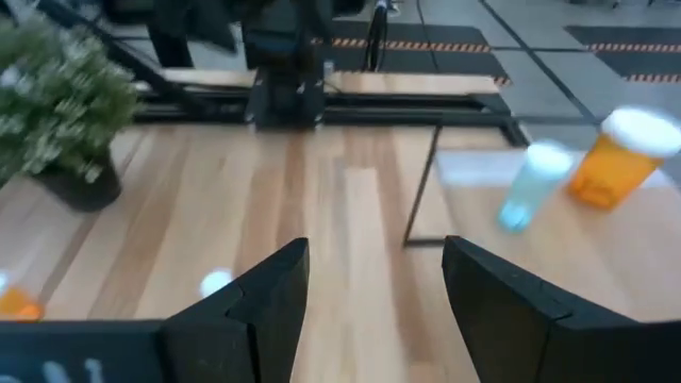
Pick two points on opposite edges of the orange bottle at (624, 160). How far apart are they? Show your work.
True size ≈ 4.6 cm
Edges: (601, 133), (643, 181)
Size in pixels = √((643 - 601)² + (181 - 133)²) = 64 px
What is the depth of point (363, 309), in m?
0.358
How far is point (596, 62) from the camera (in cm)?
274.8
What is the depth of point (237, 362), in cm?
5.3
